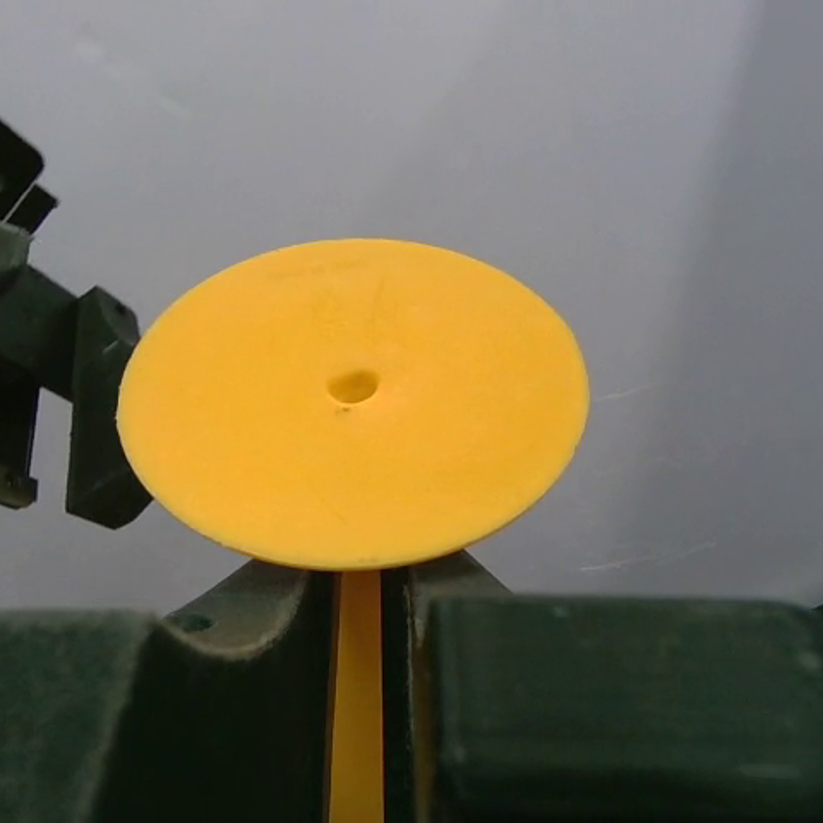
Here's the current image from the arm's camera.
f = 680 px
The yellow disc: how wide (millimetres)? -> The yellow disc has a width of 73 mm.
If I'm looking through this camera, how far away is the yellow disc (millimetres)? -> The z-distance from the camera to the yellow disc is 111 mm.
